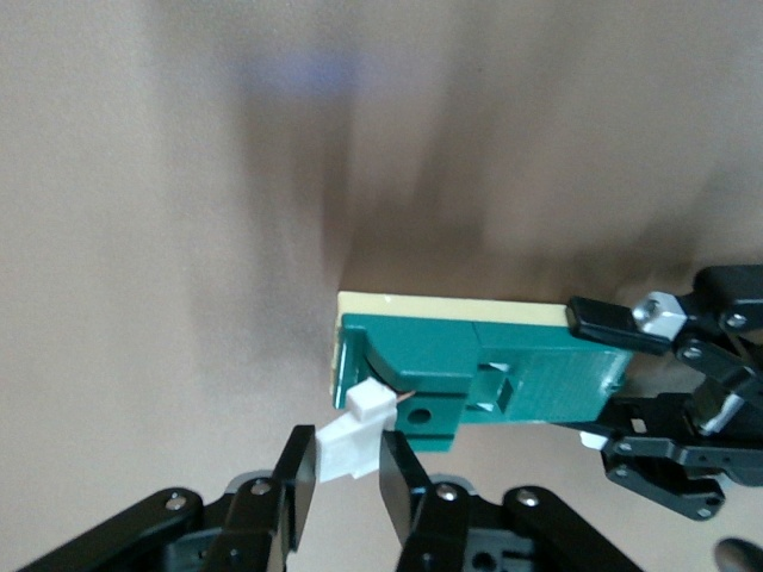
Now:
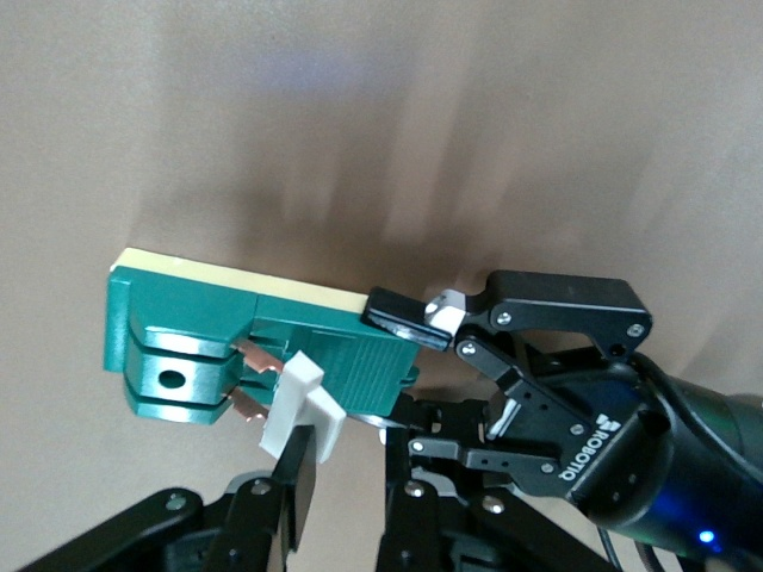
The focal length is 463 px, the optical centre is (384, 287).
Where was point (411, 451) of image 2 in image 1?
[616, 451]
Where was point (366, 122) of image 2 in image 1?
[567, 137]
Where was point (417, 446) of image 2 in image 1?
[625, 446]
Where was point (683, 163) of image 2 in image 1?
out of view
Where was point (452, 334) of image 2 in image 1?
[670, 338]
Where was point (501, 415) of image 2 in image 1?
[719, 411]
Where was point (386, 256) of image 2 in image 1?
[581, 265]
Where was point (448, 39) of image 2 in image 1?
[655, 38]
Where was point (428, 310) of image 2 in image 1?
[638, 316]
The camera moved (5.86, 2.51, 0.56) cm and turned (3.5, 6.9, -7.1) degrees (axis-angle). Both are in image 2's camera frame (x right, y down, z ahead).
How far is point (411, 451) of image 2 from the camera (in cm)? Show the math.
Match in image 1: (616, 451)
Lens distortion: small
With the camera's turn undone = (616, 451) rotated by (-3.5, -6.9, 7.1) degrees = (532, 498)
Shift in x = 532 − 411 = 121 px
Pixels from centre = 532 − 384 = 148 px
Depth = (focal length × move right − pixels from centre × move ahead) ÷ shift = (463 × 5.86 − 148 × 0.56) ÷ 121 = (2713.18 − 82.88) ÷ 121 = 2630.3 ÷ 121 = 21.7 cm
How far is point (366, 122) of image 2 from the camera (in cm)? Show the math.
Match in image 1: (567, 137)
Lens distortion: small
With the camera's turn undone = (567, 137) rotated by (-3.5, -6.9, 7.1) degrees = (517, 192)
Shift in x = 517 − 366 = 151 px
Pixels from centre = 517 − 384 = 133 px
Depth = (focal length × move right − pixels from centre × move ahead) ÷ shift = (463 × 5.86 − 133 × 0.56) ÷ 151 = (2713.18 − 74.48) ÷ 151 = 2638.7 ÷ 151 = 17.5 cm
